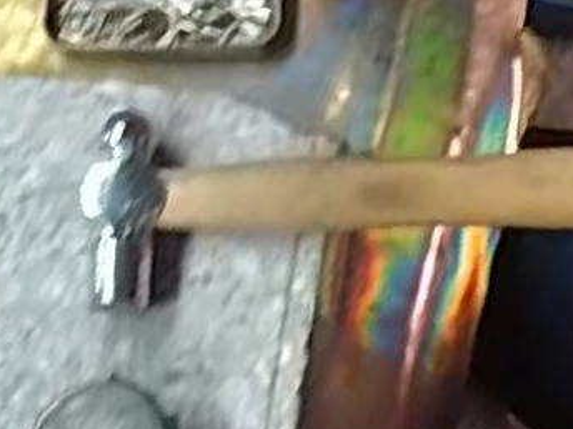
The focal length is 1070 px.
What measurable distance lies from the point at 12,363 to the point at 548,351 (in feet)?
0.78

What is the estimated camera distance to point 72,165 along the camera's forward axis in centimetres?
34.6

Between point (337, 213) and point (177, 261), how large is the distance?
2.04 inches

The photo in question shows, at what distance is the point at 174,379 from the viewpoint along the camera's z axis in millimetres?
318

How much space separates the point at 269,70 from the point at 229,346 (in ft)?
0.51

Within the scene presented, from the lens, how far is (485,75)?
446mm

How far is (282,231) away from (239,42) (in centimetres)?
14.2

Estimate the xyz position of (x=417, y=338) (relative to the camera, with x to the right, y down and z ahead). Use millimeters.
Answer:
(52, 49, 419)

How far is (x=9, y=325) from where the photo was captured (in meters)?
0.33

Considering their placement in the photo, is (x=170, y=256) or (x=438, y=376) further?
(x=438, y=376)

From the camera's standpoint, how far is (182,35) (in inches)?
17.59

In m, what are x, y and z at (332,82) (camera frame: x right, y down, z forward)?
(0.019, -0.054, 0.436)

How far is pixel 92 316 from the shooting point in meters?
0.33

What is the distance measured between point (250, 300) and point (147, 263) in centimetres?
3.3

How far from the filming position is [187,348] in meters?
0.32

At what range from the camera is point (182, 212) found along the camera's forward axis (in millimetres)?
323

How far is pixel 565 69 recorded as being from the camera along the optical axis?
3.291 ft

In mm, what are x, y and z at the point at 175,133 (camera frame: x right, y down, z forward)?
(-35, -26, 348)

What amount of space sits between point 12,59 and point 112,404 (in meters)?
0.20
